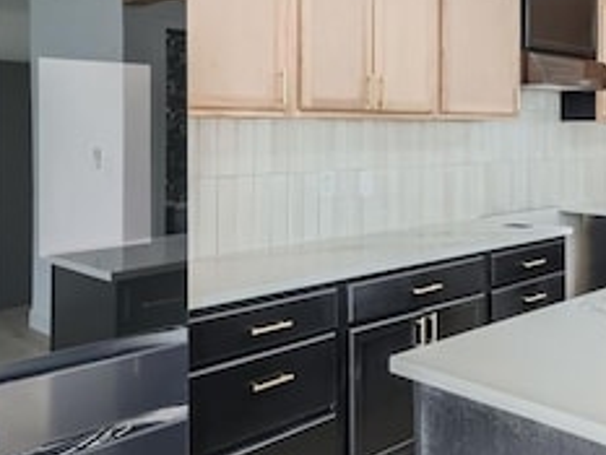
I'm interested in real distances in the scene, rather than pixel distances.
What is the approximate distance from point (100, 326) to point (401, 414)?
1345mm

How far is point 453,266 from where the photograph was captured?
310 centimetres

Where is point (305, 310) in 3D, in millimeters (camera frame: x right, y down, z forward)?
(30, 280, 2686)

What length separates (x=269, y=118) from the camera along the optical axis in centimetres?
306

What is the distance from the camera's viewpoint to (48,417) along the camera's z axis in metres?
2.07

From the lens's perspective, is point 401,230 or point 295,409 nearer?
point 295,409

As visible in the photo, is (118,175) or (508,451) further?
(118,175)

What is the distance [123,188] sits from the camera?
2173 mm

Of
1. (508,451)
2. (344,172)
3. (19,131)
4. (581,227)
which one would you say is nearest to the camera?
(508,451)

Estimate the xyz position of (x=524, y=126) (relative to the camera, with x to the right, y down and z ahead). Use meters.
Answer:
(1.30, -0.60, 4.23)

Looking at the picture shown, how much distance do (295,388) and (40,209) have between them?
1.07 metres

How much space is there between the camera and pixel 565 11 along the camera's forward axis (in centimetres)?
389

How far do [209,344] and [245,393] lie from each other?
22 centimetres

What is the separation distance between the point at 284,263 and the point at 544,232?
132cm

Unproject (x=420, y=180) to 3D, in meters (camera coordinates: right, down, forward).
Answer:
(0.60, -0.24, 3.78)

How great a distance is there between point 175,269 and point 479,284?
57.5 inches

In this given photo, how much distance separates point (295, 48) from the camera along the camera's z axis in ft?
9.57

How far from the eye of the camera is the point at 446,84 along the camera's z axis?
3412 millimetres

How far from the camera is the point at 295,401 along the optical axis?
269 cm

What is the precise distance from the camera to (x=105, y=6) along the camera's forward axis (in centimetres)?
209

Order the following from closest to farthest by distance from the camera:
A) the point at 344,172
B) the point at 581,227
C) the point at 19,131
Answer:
the point at 19,131, the point at 344,172, the point at 581,227

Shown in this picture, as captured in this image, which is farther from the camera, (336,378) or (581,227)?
(581,227)

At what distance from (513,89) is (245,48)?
60.5 inches
